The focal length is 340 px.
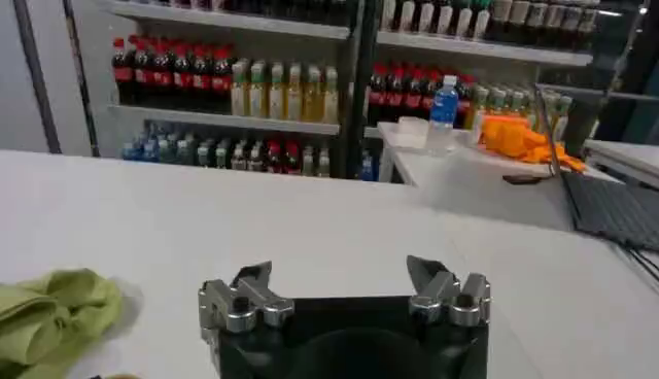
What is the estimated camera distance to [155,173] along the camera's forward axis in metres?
0.622

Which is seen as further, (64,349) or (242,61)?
(242,61)

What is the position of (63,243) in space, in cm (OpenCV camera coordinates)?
(-33.0, 5.8, 41.2)

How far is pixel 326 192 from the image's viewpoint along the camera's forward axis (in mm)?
630

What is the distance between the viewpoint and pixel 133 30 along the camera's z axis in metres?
1.465

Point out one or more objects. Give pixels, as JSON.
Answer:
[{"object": "shirt", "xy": [46, 314]}]

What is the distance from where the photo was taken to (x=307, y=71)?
1.339m

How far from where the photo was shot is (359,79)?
1.201 metres

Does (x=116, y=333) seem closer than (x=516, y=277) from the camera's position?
Yes

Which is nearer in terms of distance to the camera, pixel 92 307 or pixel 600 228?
pixel 92 307

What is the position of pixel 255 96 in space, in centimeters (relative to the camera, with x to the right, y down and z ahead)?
(-30.1, -38.6, 132.0)

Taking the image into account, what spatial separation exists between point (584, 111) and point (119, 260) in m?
1.628

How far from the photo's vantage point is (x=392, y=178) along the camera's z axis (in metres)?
1.304

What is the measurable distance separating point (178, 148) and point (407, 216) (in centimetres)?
112.5

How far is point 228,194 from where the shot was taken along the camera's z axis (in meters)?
0.579

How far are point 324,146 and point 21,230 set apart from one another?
122.0 cm

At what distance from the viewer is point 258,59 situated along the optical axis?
154.8 centimetres

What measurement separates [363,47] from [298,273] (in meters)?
0.969
